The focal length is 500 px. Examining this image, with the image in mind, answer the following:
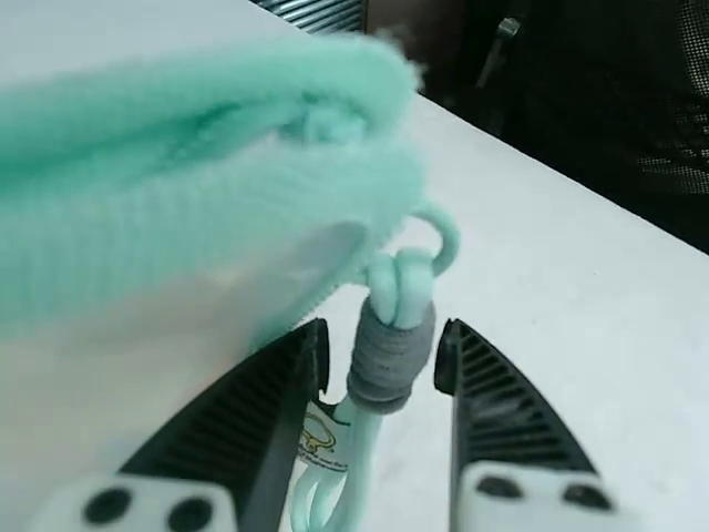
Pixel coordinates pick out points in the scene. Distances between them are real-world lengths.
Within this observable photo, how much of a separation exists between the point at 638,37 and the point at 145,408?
1.832ft

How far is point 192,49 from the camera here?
409mm

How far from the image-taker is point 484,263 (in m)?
0.33

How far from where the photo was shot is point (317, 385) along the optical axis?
0.401ft

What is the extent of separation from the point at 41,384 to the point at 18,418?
17 mm

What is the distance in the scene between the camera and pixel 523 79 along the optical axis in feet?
2.00

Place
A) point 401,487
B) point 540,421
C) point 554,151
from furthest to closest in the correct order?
point 554,151
point 401,487
point 540,421

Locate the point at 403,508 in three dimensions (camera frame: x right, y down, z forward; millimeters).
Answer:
(16, 106, 220)

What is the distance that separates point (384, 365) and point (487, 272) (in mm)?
213

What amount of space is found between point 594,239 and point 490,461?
30.8 cm

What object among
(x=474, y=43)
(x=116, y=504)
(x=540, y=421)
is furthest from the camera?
(x=474, y=43)

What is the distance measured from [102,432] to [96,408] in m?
0.01

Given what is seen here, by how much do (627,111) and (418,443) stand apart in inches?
19.08

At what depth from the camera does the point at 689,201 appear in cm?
57.2

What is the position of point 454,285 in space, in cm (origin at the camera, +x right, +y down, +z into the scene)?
(5.4, 1.2, 30.9)

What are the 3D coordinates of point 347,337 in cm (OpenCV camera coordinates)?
(-1.1, 3.9, 27.3)

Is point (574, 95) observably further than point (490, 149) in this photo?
Yes

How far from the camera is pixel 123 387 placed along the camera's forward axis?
233mm

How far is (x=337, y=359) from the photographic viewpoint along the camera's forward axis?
0.26 metres

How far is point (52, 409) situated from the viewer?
0.22m

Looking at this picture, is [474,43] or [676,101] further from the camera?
[474,43]

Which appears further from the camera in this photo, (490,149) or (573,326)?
(490,149)

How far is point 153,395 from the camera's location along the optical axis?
0.763 feet
